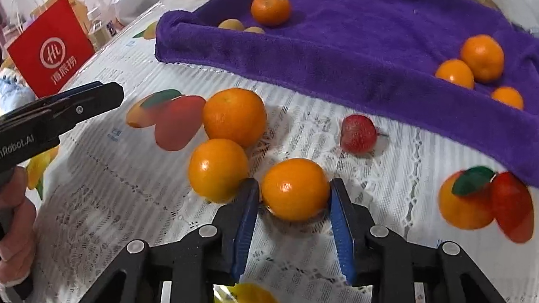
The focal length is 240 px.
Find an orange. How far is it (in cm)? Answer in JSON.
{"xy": [296, 190], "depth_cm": 10.3}
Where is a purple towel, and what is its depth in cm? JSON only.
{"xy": [364, 40], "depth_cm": 21.2}
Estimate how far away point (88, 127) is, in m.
0.17
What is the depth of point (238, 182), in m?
0.12
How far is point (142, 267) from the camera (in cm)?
5.4
